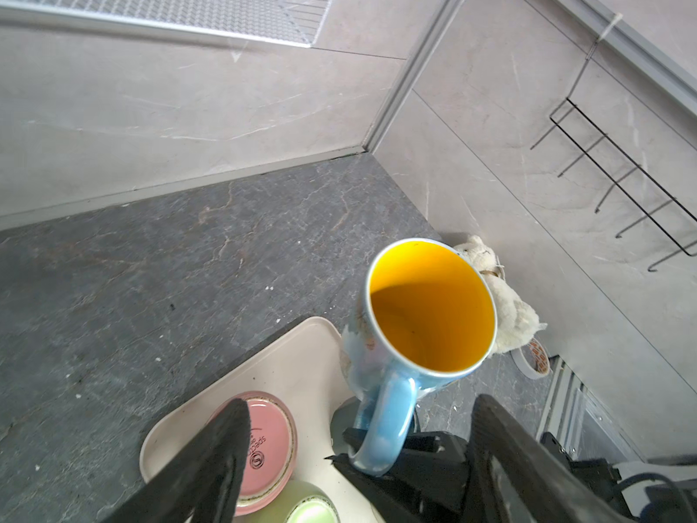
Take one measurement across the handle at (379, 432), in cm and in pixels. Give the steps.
Real size ≈ 5.7 cm
Opposite edges: (366, 473), (399, 372)
Size in pixels = √((399 - 366)² + (473 - 372)²) = 106 px
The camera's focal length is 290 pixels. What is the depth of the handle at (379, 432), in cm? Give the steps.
Distance from the camera = focal length × real size / size in pixels = 290 × 5.7 / 106 = 15.6 cm
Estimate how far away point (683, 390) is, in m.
0.59
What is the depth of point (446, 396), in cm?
51.3
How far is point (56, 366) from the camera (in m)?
0.31
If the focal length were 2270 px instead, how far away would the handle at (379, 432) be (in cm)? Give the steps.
Distance from the camera = focal length × real size / size in pixels = 2270 × 5.7 / 106 = 122.1 cm
